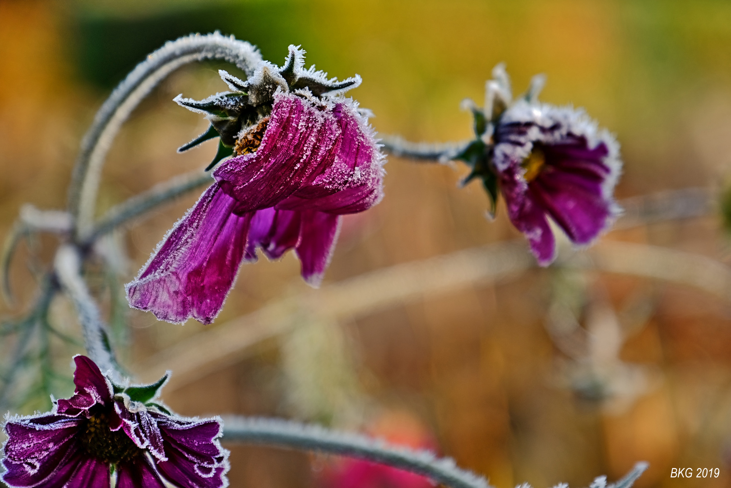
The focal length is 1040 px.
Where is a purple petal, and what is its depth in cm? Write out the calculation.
Position in the image: (194, 263)
Opposite edges: (156, 315), (235, 201)
Apparent size = √((235 - 156)² + (315 - 201)²) = 139 px
Actual size ≈ 2.3 cm
Distance = focal length × actual size / apparent size = 1040 × 2.3 / 139 = 17.2 cm
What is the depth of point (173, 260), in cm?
17.0
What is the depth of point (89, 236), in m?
0.250
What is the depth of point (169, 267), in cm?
16.9
